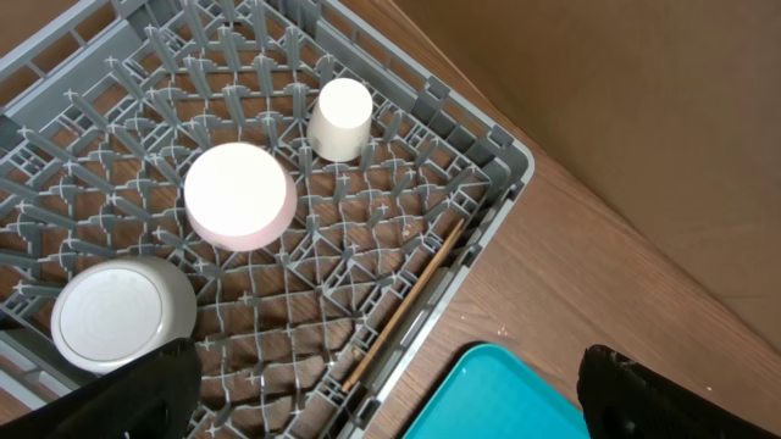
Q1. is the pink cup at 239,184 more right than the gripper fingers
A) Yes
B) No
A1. B

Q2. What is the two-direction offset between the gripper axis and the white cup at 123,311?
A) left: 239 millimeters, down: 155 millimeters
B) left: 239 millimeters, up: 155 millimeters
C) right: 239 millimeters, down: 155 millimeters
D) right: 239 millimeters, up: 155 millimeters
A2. A

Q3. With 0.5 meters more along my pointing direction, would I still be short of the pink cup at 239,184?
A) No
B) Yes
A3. A

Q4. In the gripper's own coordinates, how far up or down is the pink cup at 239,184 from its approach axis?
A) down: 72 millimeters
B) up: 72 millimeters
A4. A

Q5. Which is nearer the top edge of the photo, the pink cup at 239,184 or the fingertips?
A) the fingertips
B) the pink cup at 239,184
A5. B

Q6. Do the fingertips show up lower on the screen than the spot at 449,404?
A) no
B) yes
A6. A

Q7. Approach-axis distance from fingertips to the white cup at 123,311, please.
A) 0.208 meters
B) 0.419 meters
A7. A

